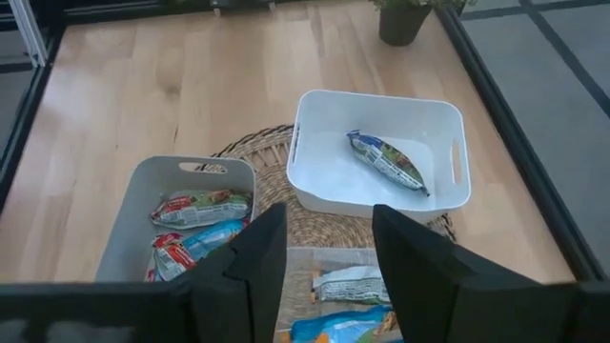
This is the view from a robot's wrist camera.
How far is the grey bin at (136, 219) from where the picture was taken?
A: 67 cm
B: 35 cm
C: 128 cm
B

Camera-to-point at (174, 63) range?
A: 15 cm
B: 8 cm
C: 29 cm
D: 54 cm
D

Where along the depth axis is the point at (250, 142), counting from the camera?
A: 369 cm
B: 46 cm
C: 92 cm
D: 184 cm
B

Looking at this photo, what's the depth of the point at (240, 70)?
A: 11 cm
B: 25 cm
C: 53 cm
C

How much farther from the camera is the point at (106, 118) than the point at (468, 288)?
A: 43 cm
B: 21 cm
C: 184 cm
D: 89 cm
A

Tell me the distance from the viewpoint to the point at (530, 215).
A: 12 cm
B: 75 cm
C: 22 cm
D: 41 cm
D

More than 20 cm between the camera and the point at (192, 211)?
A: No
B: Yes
B

